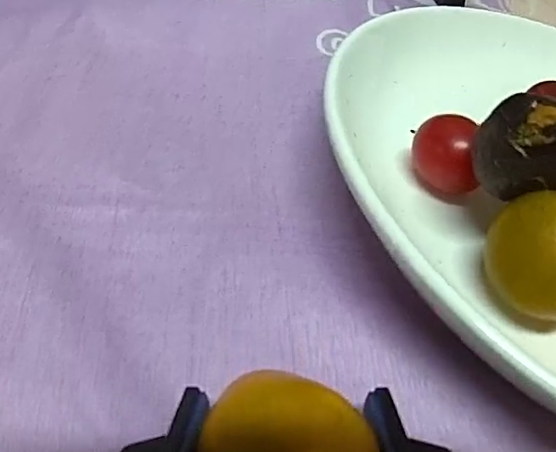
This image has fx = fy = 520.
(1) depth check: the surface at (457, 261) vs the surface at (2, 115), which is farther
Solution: the surface at (2, 115)
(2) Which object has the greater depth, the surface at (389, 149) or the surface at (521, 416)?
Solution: the surface at (389, 149)
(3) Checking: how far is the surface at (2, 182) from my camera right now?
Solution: 169 millimeters
